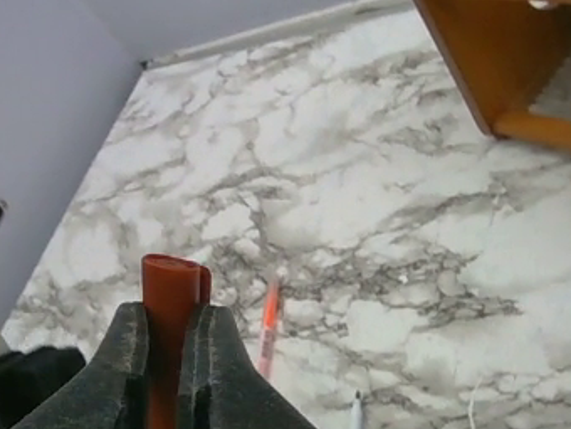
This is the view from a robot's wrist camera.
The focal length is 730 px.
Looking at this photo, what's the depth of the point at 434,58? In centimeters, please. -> It's roughly 67cm from the lens.
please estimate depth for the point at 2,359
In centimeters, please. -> 22cm or so.
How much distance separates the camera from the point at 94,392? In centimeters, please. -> It's 9cm away.
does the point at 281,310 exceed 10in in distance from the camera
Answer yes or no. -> Yes.
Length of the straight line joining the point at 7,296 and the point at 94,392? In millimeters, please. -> Roughly 794mm.
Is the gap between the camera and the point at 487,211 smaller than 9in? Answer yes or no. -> No.
